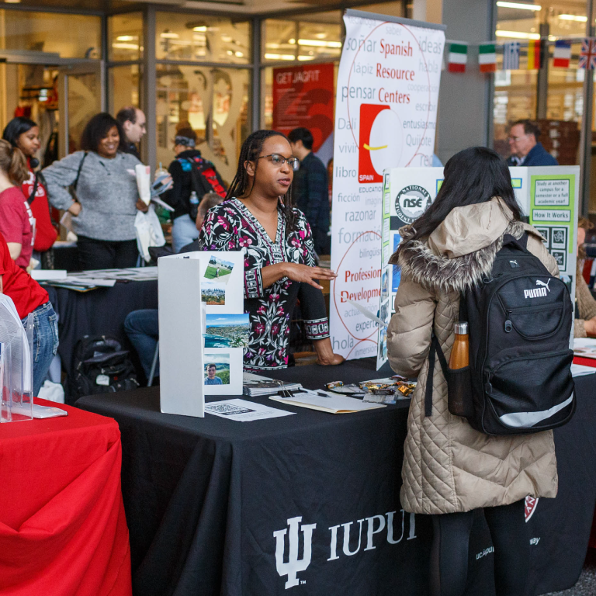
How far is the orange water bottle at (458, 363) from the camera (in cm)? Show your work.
Opposite edges: (458, 322), (462, 416)
Real span ≈ 23.7 cm
Span in the image = √((462 - 458)² + (416 - 322)²) = 94 px
Focal length ≈ 940 px
Depth = focal length × real span / span in the image = 940 × 23.7 / 94 = 237.0 cm
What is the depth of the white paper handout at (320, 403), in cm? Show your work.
Opposite edges: (268, 397), (385, 406)
Real span ≈ 34.1 cm
Span in the image = √((385 - 268)² + (406 - 397)²) = 117 px
Depth = focal length × real span / span in the image = 940 × 34.1 / 117 = 274.0 cm
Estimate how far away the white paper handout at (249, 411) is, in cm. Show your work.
Opposite edges: (204, 412), (293, 412)
Real span ≈ 25.0 cm
Span in the image = 293 - 204 = 89 px
Depth = focal length × real span / span in the image = 940 × 25.0 / 89 = 264.0 cm
